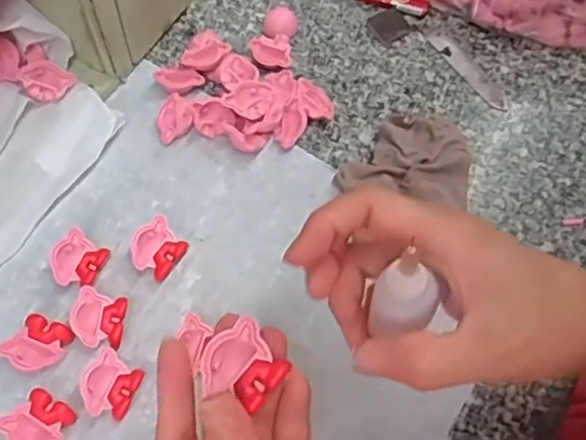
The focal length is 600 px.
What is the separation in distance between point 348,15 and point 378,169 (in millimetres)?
160

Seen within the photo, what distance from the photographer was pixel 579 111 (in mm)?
488

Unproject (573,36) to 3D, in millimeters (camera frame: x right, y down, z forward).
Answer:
(232, -152, 508)

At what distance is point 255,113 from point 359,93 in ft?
0.323

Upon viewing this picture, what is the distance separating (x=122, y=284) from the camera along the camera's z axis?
0.405 meters

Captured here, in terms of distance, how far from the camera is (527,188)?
17.95 inches

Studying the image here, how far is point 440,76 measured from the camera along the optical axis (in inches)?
19.52

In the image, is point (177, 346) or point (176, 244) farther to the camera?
point (176, 244)

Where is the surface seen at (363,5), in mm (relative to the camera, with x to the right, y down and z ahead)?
(61, -185, 521)

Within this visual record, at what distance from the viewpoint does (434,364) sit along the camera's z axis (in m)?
0.224

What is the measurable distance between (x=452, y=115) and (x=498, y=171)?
0.058 metres

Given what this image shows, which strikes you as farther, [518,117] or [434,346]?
[518,117]

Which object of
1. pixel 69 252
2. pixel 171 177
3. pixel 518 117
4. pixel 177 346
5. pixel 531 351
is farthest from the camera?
pixel 518 117

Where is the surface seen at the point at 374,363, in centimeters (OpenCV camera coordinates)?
(3.1, 5.5, 23.1)

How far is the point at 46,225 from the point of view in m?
0.412

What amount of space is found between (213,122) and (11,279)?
177 millimetres

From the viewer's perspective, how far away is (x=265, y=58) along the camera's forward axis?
0.478m

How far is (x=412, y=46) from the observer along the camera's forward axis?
507 millimetres

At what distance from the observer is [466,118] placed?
18.87 inches

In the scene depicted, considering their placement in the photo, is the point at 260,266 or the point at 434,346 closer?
the point at 434,346

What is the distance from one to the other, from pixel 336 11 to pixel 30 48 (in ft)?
0.822

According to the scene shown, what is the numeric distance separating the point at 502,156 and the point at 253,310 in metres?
0.226

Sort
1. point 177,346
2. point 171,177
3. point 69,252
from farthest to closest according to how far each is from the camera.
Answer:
point 171,177 → point 69,252 → point 177,346
